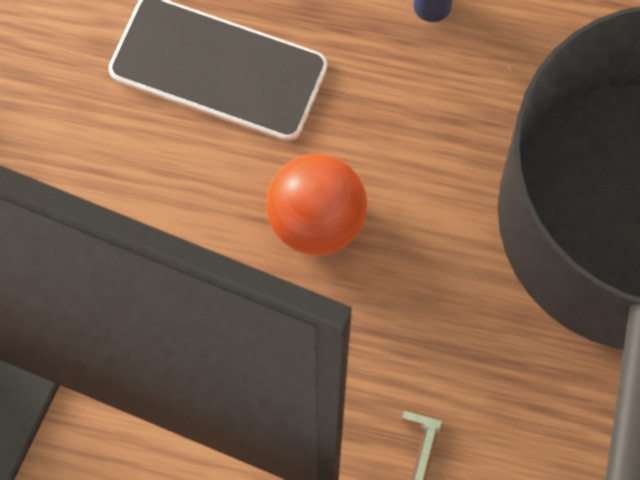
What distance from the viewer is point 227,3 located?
104.7 cm

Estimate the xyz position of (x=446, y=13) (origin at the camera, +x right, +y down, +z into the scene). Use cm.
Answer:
(9.0, -16.0, 103.7)

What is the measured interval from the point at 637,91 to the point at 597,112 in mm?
33

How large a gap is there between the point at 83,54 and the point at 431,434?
14.27 inches

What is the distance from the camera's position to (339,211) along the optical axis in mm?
935

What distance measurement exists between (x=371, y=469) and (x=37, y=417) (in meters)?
0.218

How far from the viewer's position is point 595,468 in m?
0.944

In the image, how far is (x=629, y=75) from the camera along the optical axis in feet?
3.306

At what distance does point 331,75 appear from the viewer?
102.9cm

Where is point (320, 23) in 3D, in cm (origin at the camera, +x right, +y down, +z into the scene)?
(0.0, -15.4, 104.2)

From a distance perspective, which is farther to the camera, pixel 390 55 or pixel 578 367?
pixel 390 55

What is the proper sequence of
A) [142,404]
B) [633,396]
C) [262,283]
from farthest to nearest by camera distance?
[633,396] > [142,404] > [262,283]

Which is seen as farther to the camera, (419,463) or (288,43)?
(288,43)

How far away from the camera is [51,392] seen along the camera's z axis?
0.950 metres

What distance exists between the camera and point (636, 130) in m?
1.012

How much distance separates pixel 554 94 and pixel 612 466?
0.283 m

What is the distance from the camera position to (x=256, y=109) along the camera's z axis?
3.322ft
